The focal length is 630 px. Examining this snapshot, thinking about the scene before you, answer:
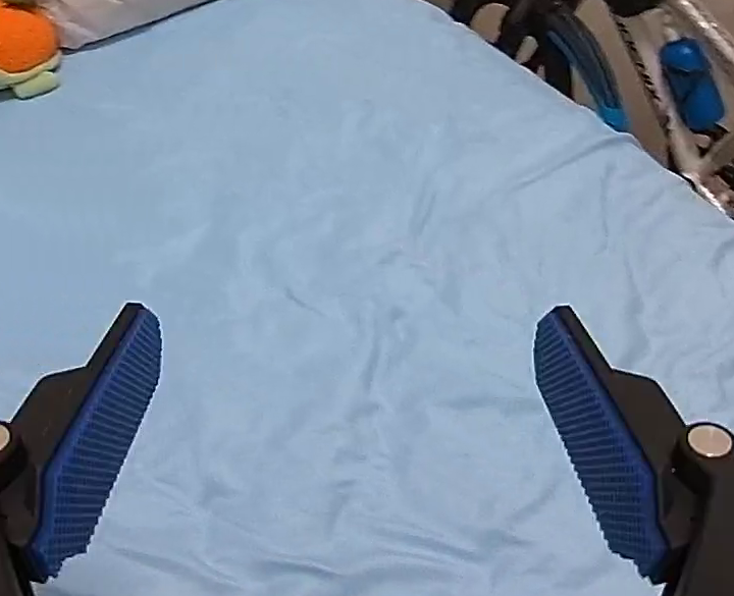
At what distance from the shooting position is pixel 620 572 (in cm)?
37.2

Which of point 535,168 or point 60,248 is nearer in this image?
point 60,248

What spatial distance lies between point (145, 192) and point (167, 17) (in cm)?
35.1

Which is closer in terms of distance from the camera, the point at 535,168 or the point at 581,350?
the point at 581,350

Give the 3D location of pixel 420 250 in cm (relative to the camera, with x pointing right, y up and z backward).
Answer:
(4.7, 4.2, -54.8)

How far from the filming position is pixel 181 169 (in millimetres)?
595

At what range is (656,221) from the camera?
574mm

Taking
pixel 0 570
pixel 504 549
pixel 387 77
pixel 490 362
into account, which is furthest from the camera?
pixel 387 77

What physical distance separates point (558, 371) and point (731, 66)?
2.916 ft

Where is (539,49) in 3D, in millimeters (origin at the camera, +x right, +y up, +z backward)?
(317, 436, -1036)

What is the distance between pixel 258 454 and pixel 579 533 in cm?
22.4

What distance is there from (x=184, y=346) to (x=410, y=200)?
0.251 metres

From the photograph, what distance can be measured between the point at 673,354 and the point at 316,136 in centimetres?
41.1

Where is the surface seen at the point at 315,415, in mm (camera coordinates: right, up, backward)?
(-36, -85, -446)

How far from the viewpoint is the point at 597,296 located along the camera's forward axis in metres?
0.518

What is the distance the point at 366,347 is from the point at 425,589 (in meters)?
0.192

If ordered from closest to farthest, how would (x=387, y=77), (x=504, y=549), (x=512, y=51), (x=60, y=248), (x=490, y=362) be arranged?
(x=504, y=549)
(x=490, y=362)
(x=60, y=248)
(x=387, y=77)
(x=512, y=51)

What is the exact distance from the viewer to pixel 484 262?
53.9 cm

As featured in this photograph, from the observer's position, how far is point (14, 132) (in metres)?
0.613

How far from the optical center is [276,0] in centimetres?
81.6

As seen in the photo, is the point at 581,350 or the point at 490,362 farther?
the point at 490,362

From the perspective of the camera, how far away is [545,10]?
0.961m

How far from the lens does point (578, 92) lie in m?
1.026
